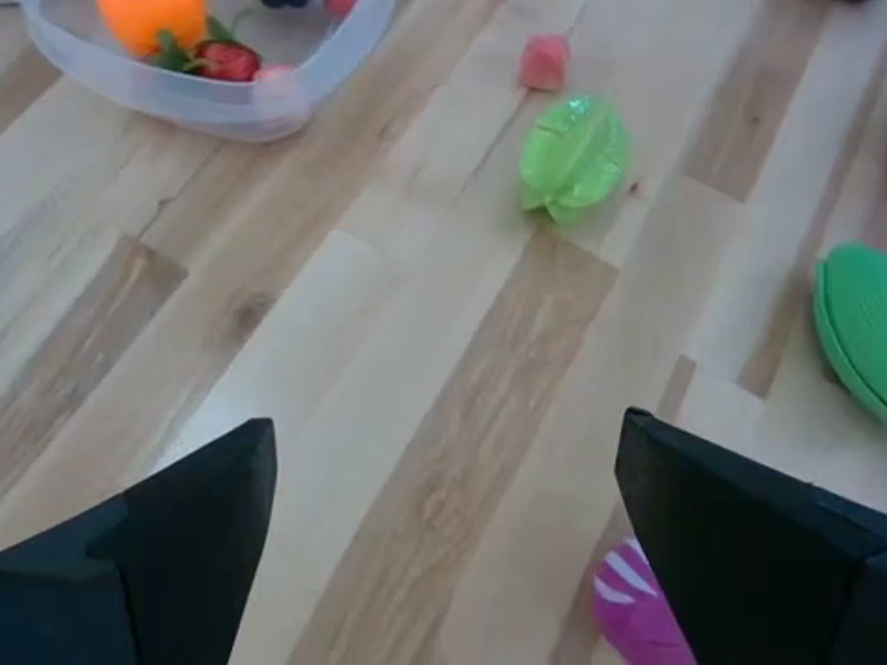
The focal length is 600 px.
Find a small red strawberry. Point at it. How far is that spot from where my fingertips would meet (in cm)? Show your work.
Where the fingertips would meet: at (442, 441), depth ≈ 11.0 cm
Small red strawberry: at (225, 60), depth ≈ 29.3 cm
Forward = object depth − fingertip depth = 29.3 − 11.0 = 18.3 cm
Right of the fingertips ≈ -8.9 cm
Down from the fingertips ≈ -15.4 cm
Distance = √(forward² + right² + down²) = √(18.3² + (-8.9)² + (-15.4)²) = 25.5 cm
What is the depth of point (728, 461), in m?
0.08
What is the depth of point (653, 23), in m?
0.37
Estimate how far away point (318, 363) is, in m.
0.28
